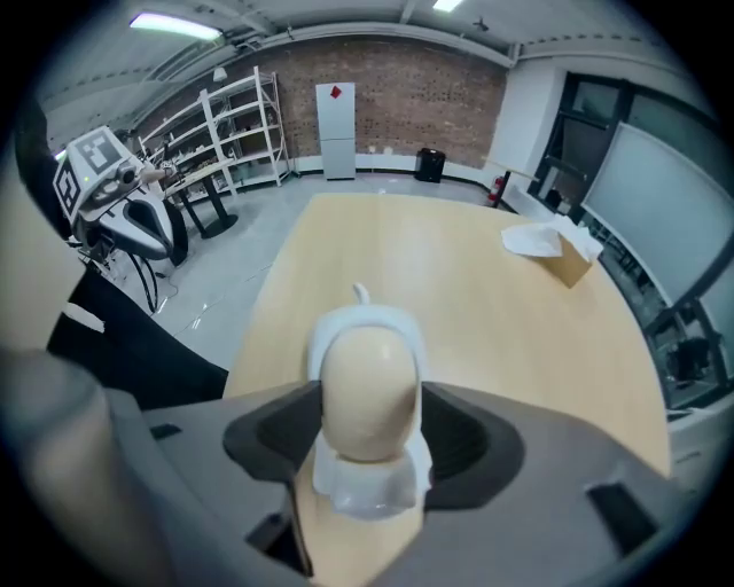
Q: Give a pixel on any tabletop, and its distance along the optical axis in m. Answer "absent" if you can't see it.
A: (459, 297), 0.22 metres
